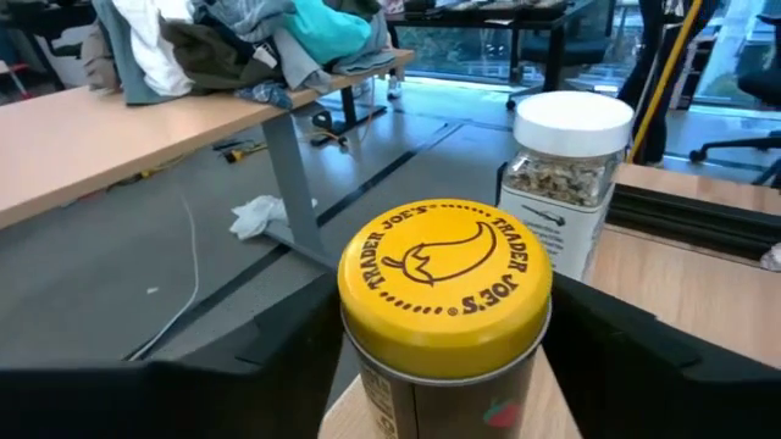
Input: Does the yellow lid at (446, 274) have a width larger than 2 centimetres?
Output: Yes
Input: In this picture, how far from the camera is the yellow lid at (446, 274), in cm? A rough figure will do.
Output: Estimated at 8 centimetres.
